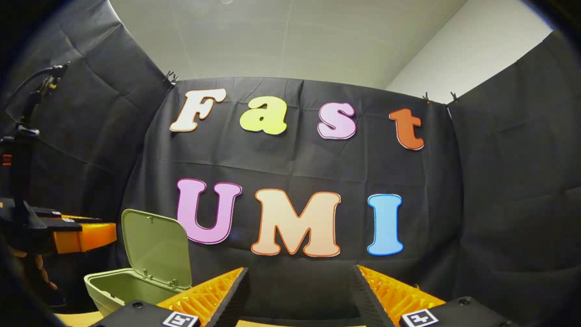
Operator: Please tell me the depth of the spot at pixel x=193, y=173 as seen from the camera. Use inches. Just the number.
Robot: 34.4
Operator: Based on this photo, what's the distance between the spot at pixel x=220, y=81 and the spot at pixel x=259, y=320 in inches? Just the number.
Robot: 57.0
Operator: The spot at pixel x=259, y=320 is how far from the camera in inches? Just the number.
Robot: 24.7
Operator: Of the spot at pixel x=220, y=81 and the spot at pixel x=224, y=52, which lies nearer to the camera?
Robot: spot at pixel x=220, y=81
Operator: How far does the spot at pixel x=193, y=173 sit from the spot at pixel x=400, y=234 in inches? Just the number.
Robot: 37.6
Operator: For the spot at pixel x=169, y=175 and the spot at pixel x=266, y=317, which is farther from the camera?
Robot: spot at pixel x=169, y=175
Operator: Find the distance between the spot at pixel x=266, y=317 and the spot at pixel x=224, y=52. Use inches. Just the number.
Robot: 111.7
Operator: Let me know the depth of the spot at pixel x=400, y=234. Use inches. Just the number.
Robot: 30.8
